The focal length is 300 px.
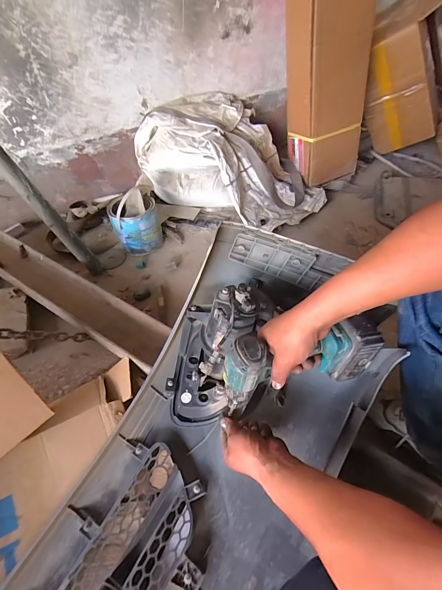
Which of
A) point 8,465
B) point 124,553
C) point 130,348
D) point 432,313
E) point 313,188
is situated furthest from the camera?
point 313,188

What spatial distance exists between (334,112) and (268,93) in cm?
31.5

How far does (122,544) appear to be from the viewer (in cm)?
55.2

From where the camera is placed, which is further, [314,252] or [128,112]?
[128,112]

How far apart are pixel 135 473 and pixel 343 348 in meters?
0.458

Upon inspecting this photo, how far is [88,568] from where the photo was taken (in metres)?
0.534

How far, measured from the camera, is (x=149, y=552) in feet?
1.685

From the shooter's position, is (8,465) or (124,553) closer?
(124,553)

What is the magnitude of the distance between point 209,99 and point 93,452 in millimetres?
1260

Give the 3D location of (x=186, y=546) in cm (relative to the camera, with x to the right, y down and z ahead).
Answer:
(-5.7, 42.1, 51.6)

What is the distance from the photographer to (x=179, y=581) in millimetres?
487

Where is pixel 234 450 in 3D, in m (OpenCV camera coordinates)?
(0.021, 0.243, 0.479)

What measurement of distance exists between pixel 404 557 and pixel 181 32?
4.881 ft

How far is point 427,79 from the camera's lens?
3.703 feet

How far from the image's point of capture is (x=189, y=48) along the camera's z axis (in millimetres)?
1136

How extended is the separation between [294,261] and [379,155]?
109.3cm

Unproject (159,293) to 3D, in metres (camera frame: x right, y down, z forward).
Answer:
(-0.189, -0.005, 0.954)

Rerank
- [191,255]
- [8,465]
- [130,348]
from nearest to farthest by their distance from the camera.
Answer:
[8,465], [130,348], [191,255]

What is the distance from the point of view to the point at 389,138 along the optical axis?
1.293 metres

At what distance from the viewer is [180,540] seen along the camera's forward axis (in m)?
0.521

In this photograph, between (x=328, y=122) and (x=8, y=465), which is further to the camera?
(x=328, y=122)

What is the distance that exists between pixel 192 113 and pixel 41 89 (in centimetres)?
50.2

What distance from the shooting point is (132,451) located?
0.629 meters
